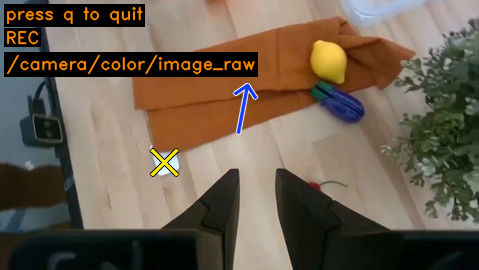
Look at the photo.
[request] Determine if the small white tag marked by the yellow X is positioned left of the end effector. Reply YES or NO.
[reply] YES.
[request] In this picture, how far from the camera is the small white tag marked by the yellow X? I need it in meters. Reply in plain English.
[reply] 0.369 meters from the camera.
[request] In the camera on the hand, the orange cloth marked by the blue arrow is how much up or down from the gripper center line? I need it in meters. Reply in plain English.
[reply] 0.002 meters up.
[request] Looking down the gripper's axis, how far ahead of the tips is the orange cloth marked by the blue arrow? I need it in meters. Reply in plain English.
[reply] 0.262 meters more.
